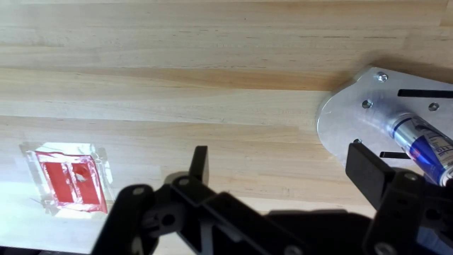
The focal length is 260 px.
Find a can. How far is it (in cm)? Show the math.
Position in the image: (426, 145)
Opposite edges: (412, 158), (440, 132)
Span in pixels = √((440 − 412)² + (158 − 132)²) = 38 px
Physical span ≈ 5.3 cm
Depth = focal length × physical span ÷ span in pixels = 260 × 5.3 ÷ 38 = 36.3 cm
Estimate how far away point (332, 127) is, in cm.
44.0
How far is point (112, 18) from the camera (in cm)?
43.2
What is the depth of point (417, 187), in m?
0.11
